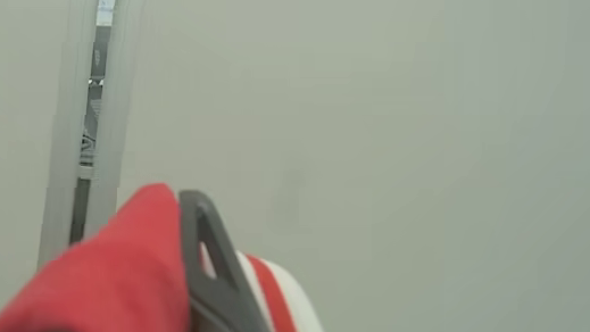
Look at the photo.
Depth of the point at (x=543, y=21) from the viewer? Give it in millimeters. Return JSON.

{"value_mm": 917}

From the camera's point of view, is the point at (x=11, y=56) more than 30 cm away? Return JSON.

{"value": true}

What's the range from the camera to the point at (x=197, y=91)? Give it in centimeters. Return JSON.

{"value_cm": 70.3}

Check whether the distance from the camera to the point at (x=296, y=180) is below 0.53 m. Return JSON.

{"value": false}

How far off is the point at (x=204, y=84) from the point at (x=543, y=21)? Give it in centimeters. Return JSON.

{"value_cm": 52.4}

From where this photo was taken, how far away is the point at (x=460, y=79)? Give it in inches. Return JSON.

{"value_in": 33.8}

